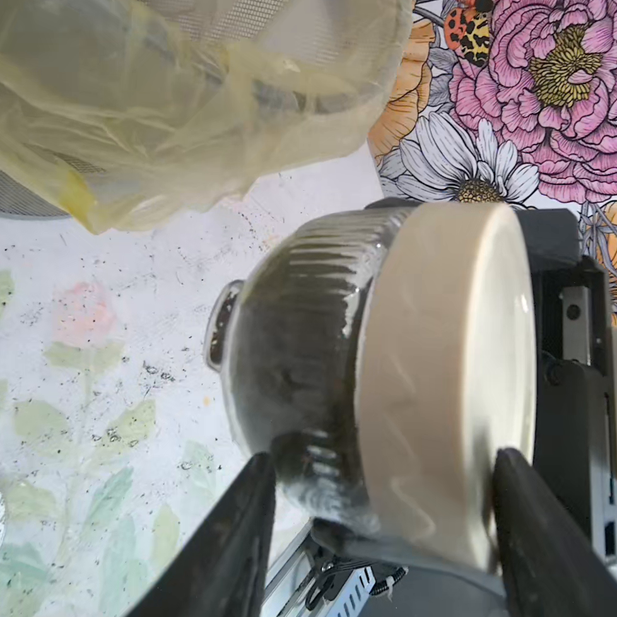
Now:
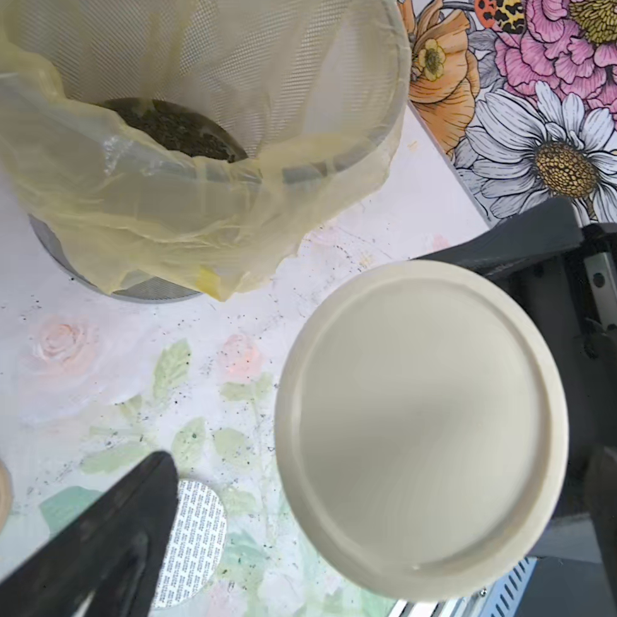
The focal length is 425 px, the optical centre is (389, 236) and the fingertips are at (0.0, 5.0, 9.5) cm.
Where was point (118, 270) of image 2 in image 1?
out of view
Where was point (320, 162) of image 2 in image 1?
[300, 92]
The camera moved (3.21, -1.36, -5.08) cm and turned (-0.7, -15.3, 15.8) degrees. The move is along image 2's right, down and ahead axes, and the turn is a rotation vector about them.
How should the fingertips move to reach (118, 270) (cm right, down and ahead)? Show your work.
Match in image 1: out of view, so can't triangulate
Estimated depth ≈ 22.7 cm
Right of the camera = (x - centre x) × depth / focal length = (118 - 389) × 22.7 / 425 = -14.5 cm
Down from the camera = (y - centre y) × depth / focal length = (270 - 236) × 22.7 / 425 = 1.8 cm
Offset = (right, down, depth) - fingertips = (-14.5, 1.8, 22.7) - (0.0, 5.0, 9.5) = (-14.5, -3.2, 13.2) cm
Between the fingers? no
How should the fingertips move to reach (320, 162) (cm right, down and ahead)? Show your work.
Match in image 1: (300, 92)
Lens distortion: small
Without the rotation = (300, 92) rotated by (0.7, 15.3, -15.8) degrees = (378, 104)
Shift in x = 378 - 320 = 58 px
Pixels from centre = 378 - 389 = -11 px
Depth = (focal length × move right - pixels from centre × move ahead) / shift = (425 × 3.21 - (-11) × (-5.08)) / 58 = (1364.25 - 55.88) / 58 = 1308.37 / 58 = 22.6 cm
Right of the camera ≈ -3.6 cm
Down from the camera ≈ -3.7 cm
Offset = (right, down, depth) - fingertips = (-3.6, -3.7, 22.6) - (0.0, 5.0, 9.5) = (-3.6, -8.7, 13.1) cm
Between the fingers? no
